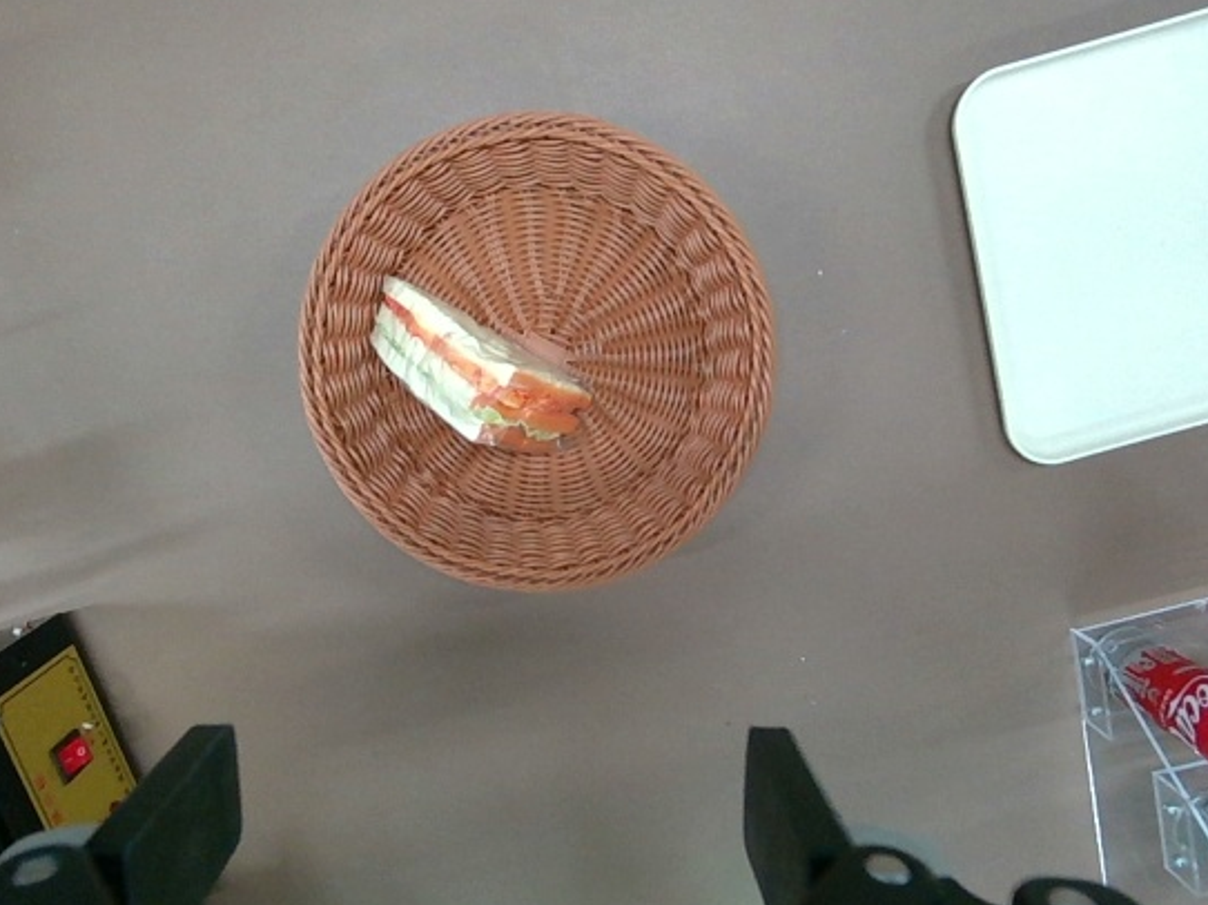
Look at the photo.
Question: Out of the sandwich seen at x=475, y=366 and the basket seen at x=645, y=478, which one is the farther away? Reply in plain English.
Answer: Between the basket seen at x=645, y=478 and the sandwich seen at x=475, y=366, the one that lies farther from the camera is the basket.

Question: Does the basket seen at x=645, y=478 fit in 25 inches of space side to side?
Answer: Yep

